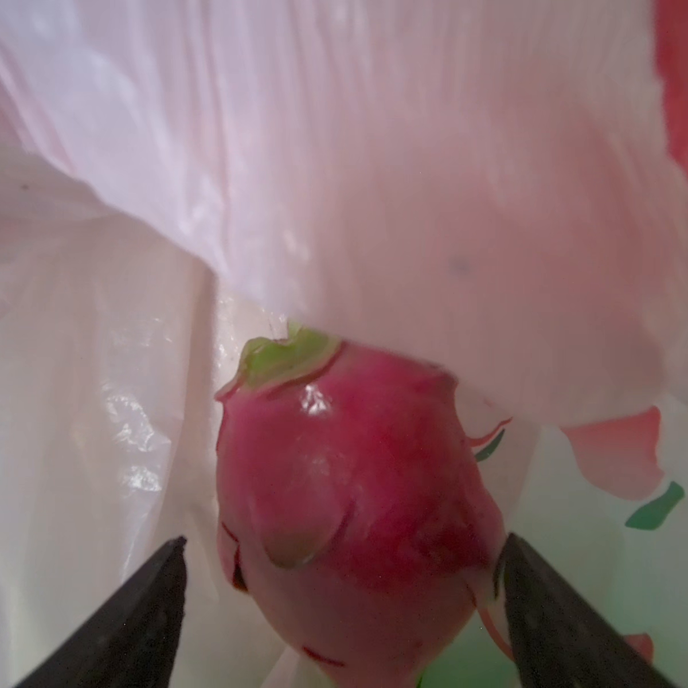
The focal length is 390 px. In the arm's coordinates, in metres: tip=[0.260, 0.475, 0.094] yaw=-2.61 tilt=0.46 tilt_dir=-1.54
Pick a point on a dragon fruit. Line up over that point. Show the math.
Dragon fruit: at (362, 531)
Where the gripper would land: (343, 558)
Gap right in the picture: about 0.003 m
Gap up in the picture: about 0.009 m
Picture right, in the arm's axes = (cos(yaw), sin(yaw)) = (cos(-2.61), sin(-2.61)) = (-0.862, -0.507)
Picture up, in the arm's axes = (-sin(yaw), cos(yaw)) = (0.507, -0.862)
Move = gap right * picture right + gap up * picture up = 0.003 * (-0.862, -0.507) + 0.009 * (0.507, -0.862) = (0.002, -0.009) m
Target = tip + move = (0.260, 0.475) + (0.002, -0.009) = (0.262, 0.466) m
Distance to move = sqrt(0.002^2 + (-0.009)^2) = 0.009 m
Already lined up (within 0.02 m)? 0.009 < 0.02, so yes
